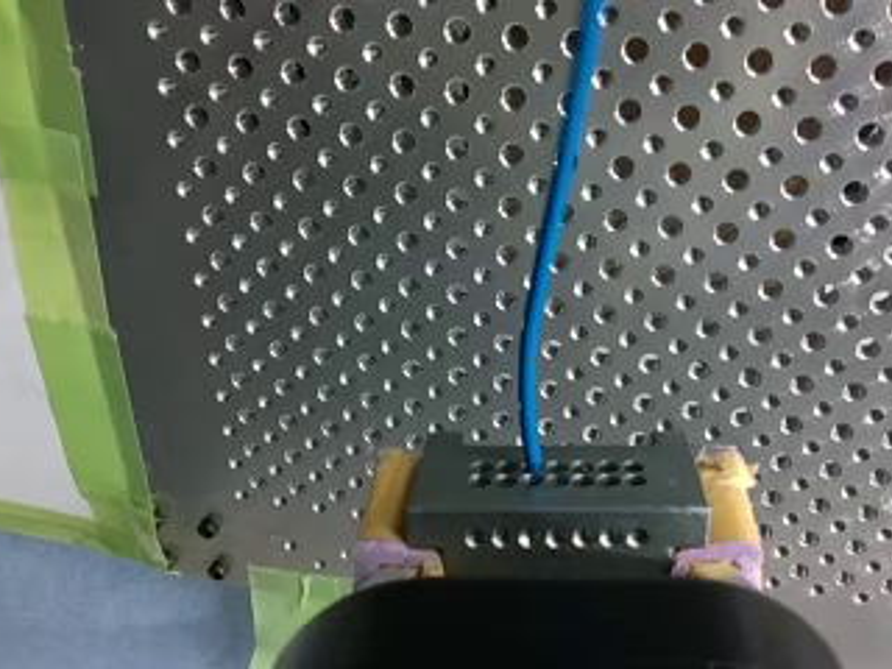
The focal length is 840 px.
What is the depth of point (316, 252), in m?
0.338
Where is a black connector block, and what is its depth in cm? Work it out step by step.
Pixel: (556, 503)
Endpoints: (404, 509), (705, 502)
Apparent size = √((705 - 404)² + (509 - 502)²) = 301 px
Real size ≈ 4.0 cm
Depth = focal length × real size / apparent size = 840 × 4.0 / 301 = 11.2 cm
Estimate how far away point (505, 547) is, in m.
0.113
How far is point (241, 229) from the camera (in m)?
0.338
